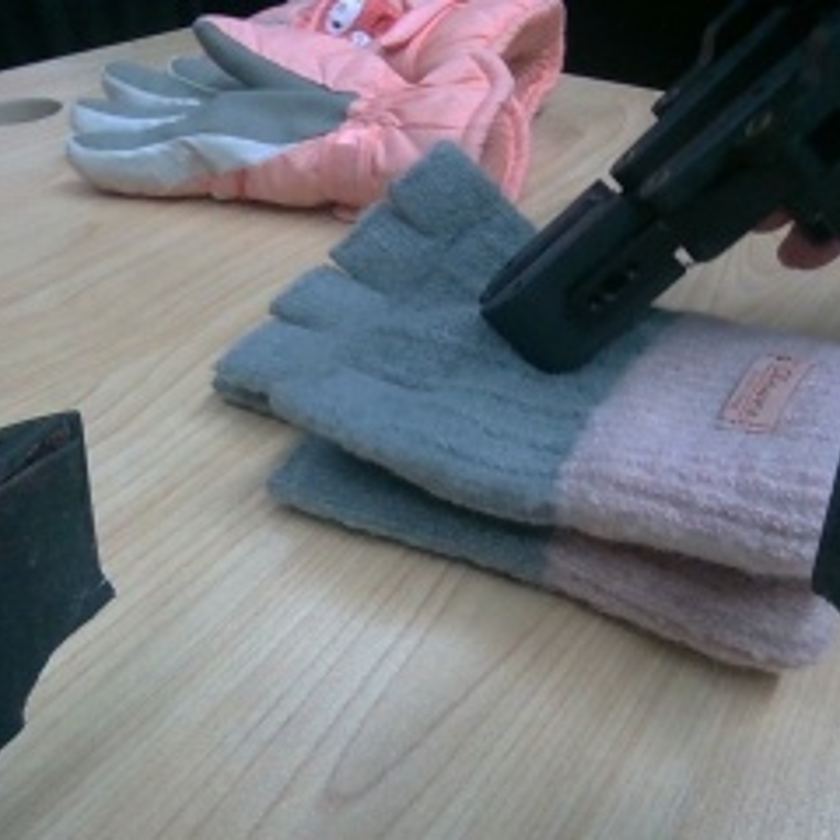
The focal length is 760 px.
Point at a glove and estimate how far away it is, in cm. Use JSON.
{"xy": [299, 134], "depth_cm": 29.7}
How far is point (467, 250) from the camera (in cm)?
20.3
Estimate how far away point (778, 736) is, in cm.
13.5
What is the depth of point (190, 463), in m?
0.192
